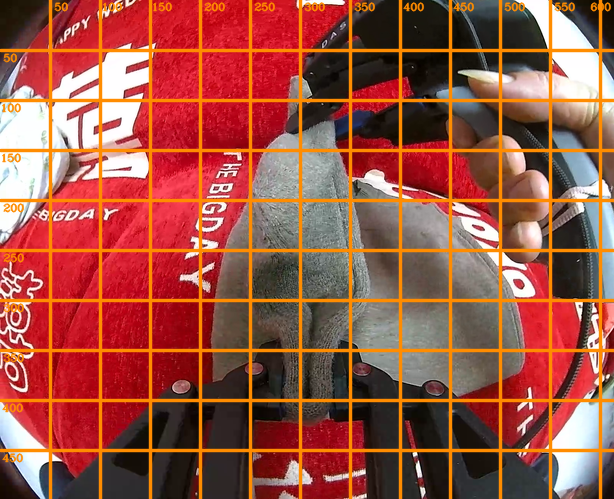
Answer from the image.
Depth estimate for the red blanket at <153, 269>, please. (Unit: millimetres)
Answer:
208 mm
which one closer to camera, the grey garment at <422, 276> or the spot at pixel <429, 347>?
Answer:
the spot at pixel <429, 347>
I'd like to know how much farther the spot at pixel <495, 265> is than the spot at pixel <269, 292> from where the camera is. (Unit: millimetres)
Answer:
133 mm
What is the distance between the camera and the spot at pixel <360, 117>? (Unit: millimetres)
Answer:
153 mm
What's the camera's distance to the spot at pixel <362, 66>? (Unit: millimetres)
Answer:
91 mm
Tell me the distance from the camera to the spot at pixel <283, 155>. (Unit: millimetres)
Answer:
137 mm
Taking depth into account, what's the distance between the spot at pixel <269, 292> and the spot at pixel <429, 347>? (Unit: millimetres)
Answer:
163 mm
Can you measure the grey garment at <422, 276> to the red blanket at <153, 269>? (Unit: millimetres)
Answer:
283 mm
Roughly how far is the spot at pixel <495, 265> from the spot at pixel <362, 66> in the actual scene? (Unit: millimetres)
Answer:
279 mm
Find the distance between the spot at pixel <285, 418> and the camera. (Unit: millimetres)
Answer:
70 mm
